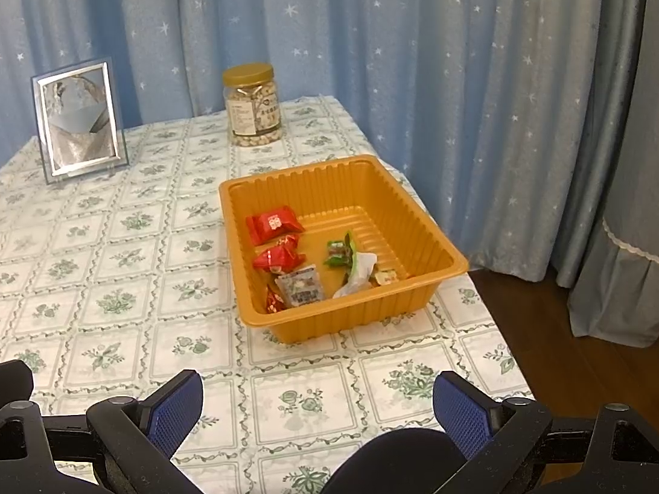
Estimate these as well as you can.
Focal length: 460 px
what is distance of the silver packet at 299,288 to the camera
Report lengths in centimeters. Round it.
About 47 centimeters
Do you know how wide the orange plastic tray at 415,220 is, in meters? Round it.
About 0.22 meters
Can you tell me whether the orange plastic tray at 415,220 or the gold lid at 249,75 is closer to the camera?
The orange plastic tray
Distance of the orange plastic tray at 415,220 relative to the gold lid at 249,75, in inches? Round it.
About 18 inches
